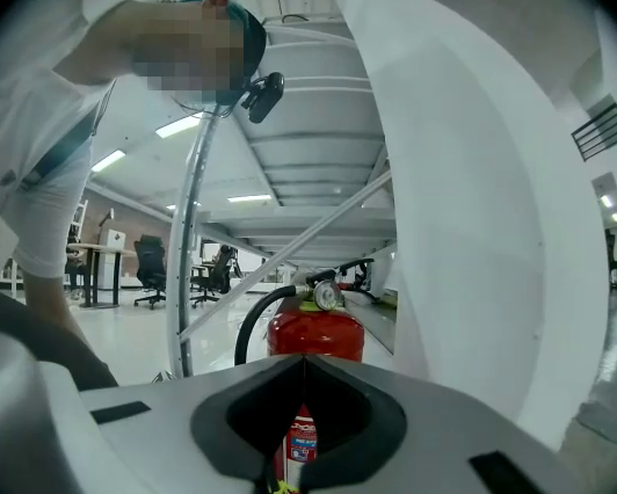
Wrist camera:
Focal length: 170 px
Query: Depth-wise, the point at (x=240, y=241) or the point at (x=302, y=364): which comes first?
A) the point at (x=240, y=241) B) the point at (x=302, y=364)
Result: B) the point at (x=302, y=364)
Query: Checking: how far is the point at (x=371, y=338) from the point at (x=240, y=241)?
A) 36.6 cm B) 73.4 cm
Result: B) 73.4 cm
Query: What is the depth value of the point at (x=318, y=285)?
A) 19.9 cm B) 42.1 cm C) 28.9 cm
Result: A) 19.9 cm
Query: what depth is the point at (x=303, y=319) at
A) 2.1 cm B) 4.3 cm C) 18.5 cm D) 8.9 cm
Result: C) 18.5 cm
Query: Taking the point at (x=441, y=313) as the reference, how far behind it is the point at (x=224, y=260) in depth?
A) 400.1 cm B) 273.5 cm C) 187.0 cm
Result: B) 273.5 cm
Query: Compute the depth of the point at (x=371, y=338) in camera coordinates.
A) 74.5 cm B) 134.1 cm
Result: A) 74.5 cm
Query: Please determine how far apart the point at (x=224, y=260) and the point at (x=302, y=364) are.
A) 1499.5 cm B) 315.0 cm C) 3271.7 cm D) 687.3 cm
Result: B) 315.0 cm
